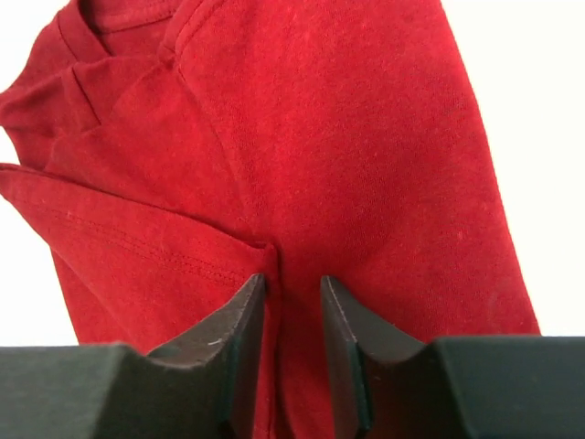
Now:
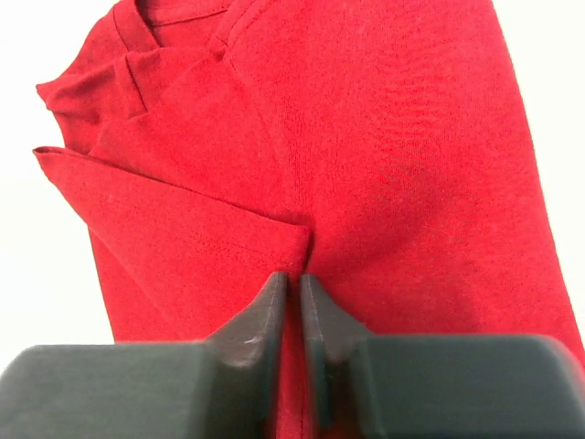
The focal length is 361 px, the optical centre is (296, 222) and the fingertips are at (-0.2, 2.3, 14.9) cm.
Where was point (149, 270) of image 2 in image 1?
[111, 288]
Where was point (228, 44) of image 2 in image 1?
[175, 52]
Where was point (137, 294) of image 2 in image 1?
[103, 312]
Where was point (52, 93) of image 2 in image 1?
[1, 107]
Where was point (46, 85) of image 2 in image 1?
out of view
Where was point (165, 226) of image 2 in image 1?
[126, 242]
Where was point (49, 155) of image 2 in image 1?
[3, 172]
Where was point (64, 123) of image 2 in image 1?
[16, 137]
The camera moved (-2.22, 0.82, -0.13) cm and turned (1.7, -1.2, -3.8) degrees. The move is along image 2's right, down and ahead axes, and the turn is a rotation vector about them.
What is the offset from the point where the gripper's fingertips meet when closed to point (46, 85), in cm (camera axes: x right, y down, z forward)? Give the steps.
Match in image 1: out of view, so can't triangulate
Estimated depth ~ 22.8 cm
Right of the camera ~ -16.1 cm
Down from the camera ~ -8.8 cm
From the fingertips = (right, down, depth) - fingertips = (-16.1, -8.8, 22.8) - (-0.2, 2.3, 14.9) = (-15.9, -11.1, 7.9) cm
If I closed now, would that point be between the fingertips? no
